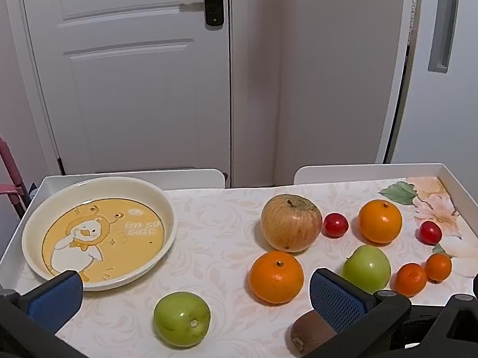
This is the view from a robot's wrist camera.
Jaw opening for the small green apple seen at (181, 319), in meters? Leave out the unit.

0.055

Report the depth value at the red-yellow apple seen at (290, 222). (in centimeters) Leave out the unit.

38.6

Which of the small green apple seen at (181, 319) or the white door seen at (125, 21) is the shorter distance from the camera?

small green apple

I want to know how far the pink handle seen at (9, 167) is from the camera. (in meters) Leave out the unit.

0.601

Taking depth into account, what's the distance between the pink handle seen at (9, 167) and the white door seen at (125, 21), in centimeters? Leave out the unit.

79.5

